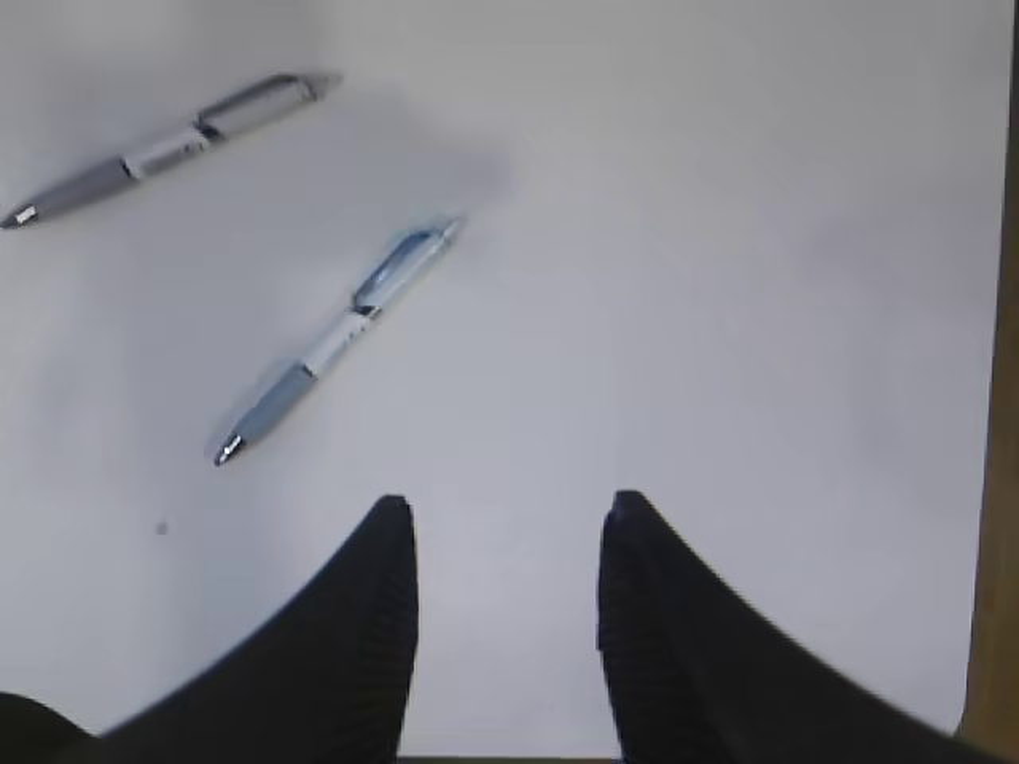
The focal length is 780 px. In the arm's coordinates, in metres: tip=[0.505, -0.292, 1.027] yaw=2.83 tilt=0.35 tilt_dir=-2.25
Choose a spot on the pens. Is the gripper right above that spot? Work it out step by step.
Pens: pixel (167, 147)
Going straight down, the gripper lands at: (426, 358)
Error right in the picture ≈ -0.106 m
Error up in the picture ≈ 0.090 m
Picture right, in the arm's axes = (cos(yaw), sin(yaw)) = (cos(2.83), sin(2.83)) = (-0.952, 0.307)
Picture up, in the arm's axes = (-sin(yaw), cos(yaw)) = (-0.307, -0.952)
Move = error right * picture right + error up * picture up = -0.106 * (-0.952, 0.307) + 0.090 * (-0.307, -0.952) = (0.073, -0.118) m
Goal = tip + move = (0.505, -0.292) + (0.073, -0.118) = (0.578, -0.410) m
Length of the move = sqrt(0.073^2 + (-0.118)^2) = 0.139 m
Lined up (within 0.02 m)? 0.139 >= 0.02, so no
